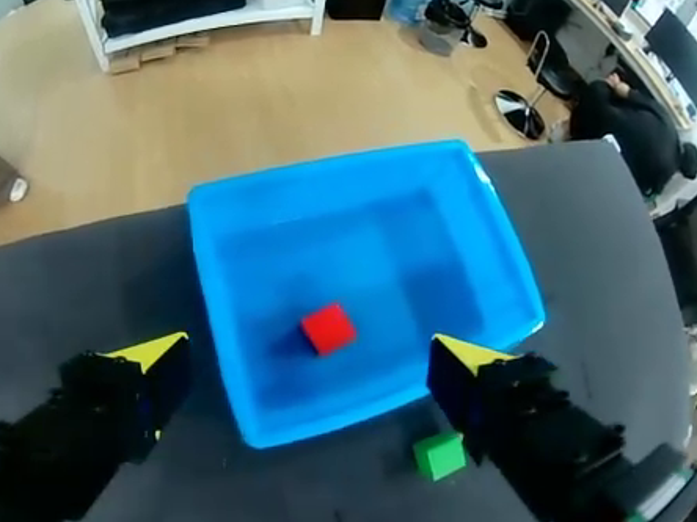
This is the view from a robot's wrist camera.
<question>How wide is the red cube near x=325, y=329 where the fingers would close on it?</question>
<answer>Roughly 3.1 cm.</answer>
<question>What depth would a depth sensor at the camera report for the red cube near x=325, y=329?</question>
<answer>Roughly 21.5 cm.</answer>
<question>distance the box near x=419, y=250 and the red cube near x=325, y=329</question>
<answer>Roughly 12.0 cm.</answer>
